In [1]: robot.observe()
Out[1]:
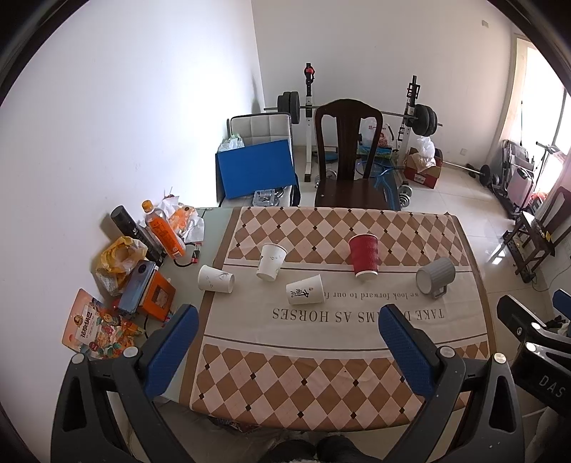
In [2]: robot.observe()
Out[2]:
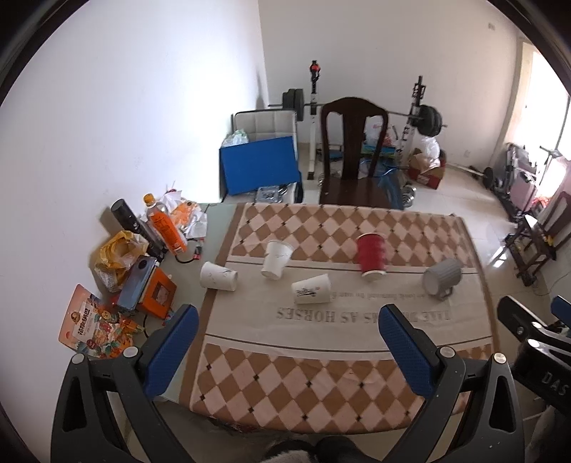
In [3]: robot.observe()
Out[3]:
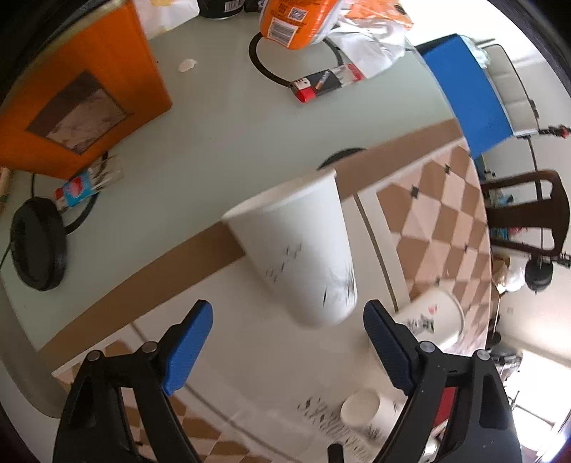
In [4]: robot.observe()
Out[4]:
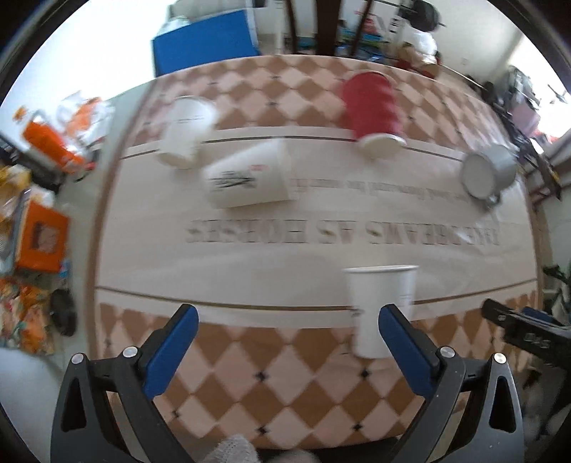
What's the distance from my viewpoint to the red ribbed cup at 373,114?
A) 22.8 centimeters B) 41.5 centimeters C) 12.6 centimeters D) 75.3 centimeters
A) 22.8 centimeters
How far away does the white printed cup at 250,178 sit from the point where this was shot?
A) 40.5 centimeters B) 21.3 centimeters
B) 21.3 centimeters
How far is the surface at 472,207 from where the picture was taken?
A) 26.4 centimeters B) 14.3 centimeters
A) 26.4 centimeters
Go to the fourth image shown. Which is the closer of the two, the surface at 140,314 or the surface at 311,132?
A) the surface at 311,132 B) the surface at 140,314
B) the surface at 140,314
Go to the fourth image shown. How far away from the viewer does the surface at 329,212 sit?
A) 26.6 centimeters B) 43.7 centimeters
A) 26.6 centimeters
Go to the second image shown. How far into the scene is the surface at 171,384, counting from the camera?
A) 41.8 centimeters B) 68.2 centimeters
A) 41.8 centimeters
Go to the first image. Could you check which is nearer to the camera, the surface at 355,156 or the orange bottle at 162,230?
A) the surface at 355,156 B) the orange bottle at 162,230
B) the orange bottle at 162,230
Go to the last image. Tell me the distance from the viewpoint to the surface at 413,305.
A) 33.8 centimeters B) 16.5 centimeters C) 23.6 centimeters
C) 23.6 centimeters
